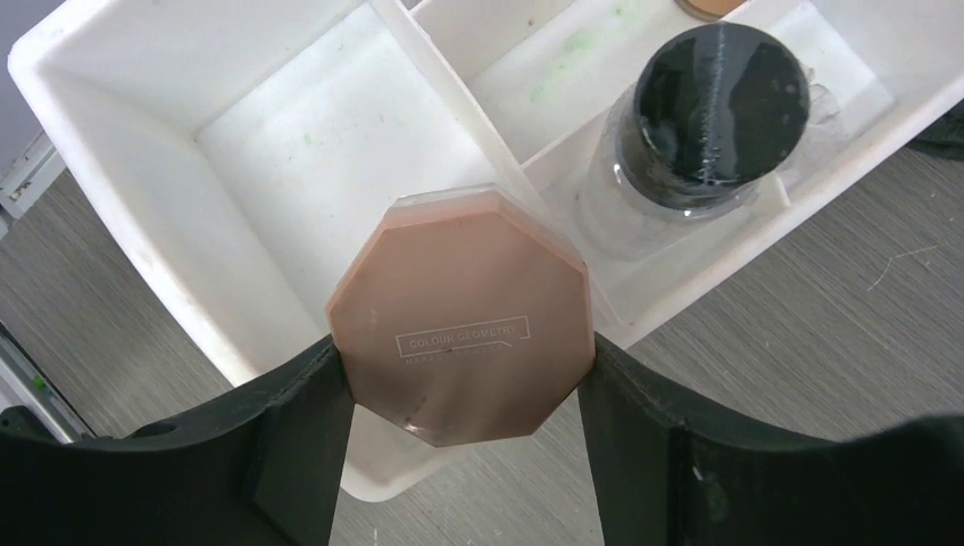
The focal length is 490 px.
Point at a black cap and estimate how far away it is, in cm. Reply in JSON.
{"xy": [721, 101], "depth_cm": 8.3}
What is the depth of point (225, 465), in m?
0.069
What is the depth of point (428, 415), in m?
0.127
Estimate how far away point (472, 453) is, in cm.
37.7
